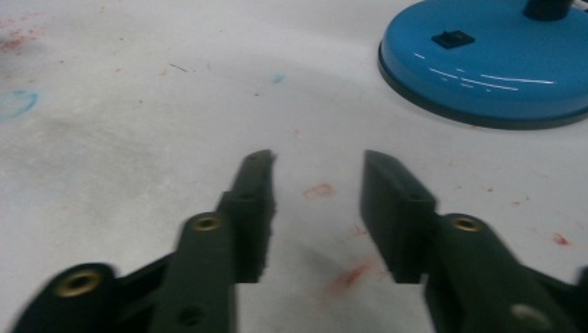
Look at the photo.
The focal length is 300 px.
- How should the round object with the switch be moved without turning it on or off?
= Hold its edge, avoiding the switch.
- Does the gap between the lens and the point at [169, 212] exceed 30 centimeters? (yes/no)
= No.
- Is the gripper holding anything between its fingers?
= No, the space between its fingers is empty.
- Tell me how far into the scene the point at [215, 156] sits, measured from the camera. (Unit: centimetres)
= 17.2
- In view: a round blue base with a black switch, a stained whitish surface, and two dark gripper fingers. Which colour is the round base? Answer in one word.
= Blue
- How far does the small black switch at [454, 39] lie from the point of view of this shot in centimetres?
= 18.8
